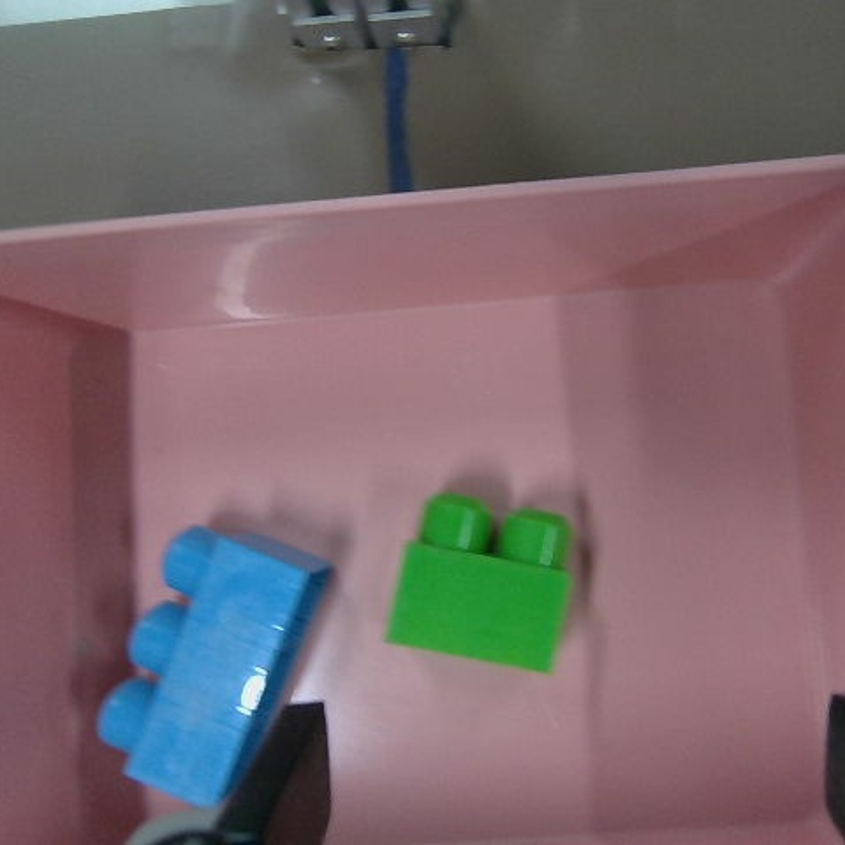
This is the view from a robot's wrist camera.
How far should the hand move laterally to line up with the green brick? I need it in inches. 1.0 in to the left
how far forward must the claw go to be level with the green brick
I need it in inches. 5.5 in
